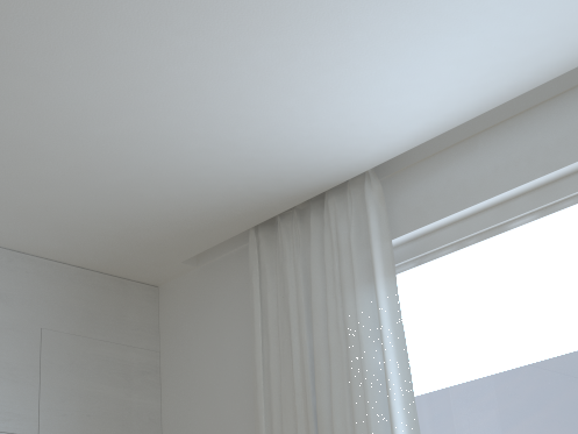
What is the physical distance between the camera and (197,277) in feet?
14.3

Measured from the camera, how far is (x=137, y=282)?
14.7 feet

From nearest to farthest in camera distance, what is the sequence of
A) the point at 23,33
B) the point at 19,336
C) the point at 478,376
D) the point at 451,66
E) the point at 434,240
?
the point at 23,33
the point at 451,66
the point at 478,376
the point at 434,240
the point at 19,336

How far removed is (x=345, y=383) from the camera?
11.5ft

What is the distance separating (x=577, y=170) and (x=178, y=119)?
123 centimetres

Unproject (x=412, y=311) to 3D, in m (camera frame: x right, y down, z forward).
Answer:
(0.42, 0.33, 3.61)

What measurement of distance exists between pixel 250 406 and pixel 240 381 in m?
0.12

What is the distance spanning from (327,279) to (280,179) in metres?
0.39

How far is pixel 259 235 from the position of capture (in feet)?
13.3

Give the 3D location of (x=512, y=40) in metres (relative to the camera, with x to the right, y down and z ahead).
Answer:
(0.63, -0.50, 2.97)

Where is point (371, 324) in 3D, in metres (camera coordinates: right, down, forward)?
(0.28, 0.36, 3.53)

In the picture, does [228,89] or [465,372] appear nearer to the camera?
[228,89]

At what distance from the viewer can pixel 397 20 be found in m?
2.83

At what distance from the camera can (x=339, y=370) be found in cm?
355

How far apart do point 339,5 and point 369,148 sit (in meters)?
0.83

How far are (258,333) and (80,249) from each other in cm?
82

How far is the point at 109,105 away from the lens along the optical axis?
3110mm

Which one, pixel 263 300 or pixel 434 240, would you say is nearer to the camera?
pixel 434 240

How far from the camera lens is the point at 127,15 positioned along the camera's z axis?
106 inches

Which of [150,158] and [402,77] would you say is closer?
[402,77]

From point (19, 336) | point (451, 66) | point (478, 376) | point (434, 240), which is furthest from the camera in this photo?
point (19, 336)

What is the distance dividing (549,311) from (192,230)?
143 centimetres

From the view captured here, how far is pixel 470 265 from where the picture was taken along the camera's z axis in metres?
3.48
